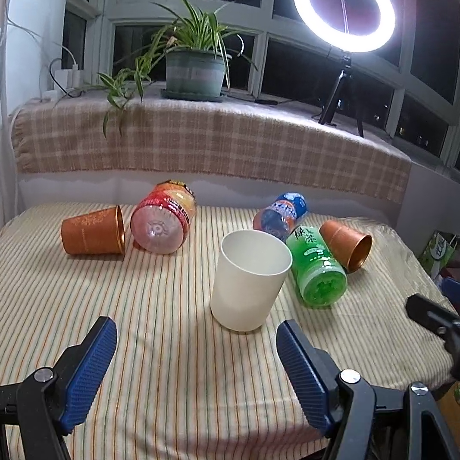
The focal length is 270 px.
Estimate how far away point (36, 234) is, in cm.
39.9
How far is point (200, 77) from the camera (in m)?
0.463
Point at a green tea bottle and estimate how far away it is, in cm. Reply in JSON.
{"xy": [320, 277], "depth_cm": 30.1}
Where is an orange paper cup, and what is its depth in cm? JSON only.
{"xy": [92, 233], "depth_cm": 33.8}
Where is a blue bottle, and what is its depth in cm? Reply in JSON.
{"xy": [282, 215], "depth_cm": 39.6}
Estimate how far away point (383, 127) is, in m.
1.152
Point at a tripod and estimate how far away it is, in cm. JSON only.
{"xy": [344, 87], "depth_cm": 45.6}
